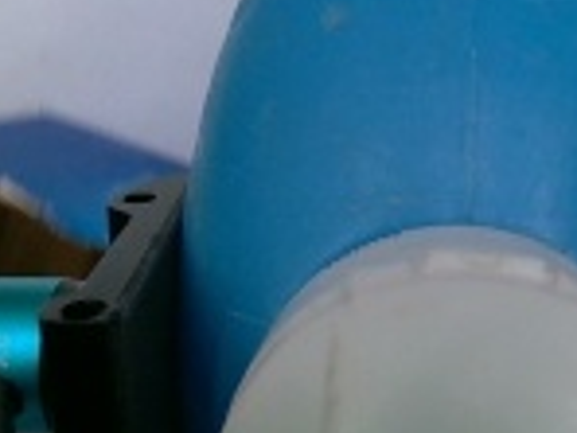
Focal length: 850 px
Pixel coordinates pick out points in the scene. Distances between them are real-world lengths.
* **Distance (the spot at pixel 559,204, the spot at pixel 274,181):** 1 inch
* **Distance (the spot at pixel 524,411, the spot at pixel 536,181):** 1 inch
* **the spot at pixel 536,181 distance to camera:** 3 inches
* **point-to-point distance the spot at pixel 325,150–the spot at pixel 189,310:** 1 inch
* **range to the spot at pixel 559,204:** 3 inches
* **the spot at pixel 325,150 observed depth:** 3 inches
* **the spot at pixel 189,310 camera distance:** 4 inches
